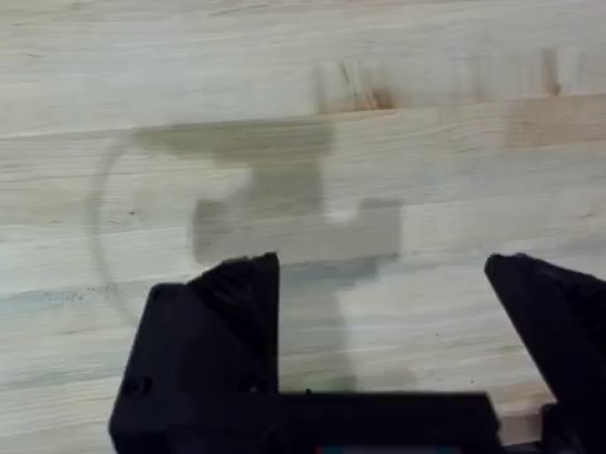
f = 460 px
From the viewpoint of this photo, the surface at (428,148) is 44.6 cm away.
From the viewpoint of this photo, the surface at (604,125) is 47.0 cm away.
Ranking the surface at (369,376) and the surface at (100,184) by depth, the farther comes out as the surface at (369,376).
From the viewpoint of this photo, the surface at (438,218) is 45.6 cm away.
